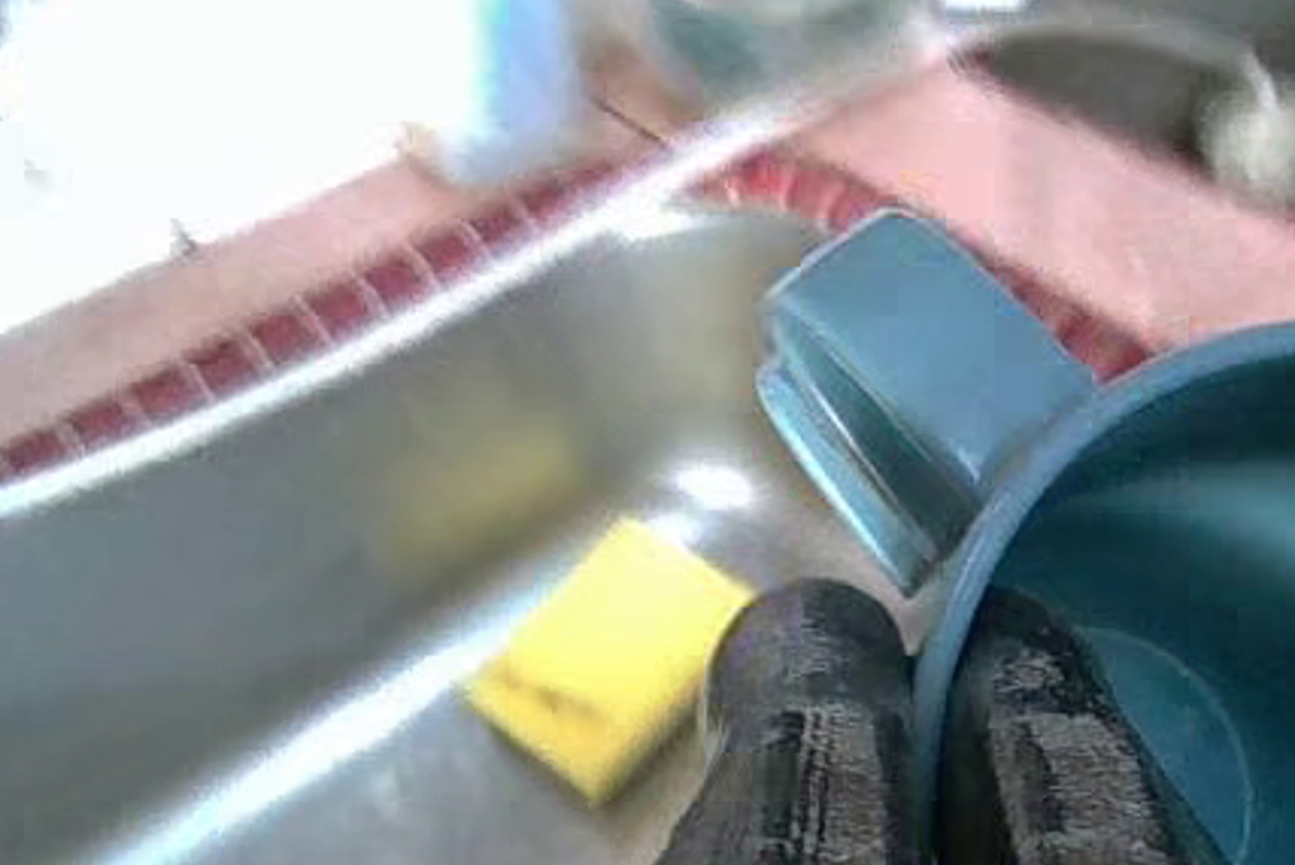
A grasp on the yellow sponge requires a jaw opening of about 4 inches.
The range from the camera to the yellow sponge is 17 inches.
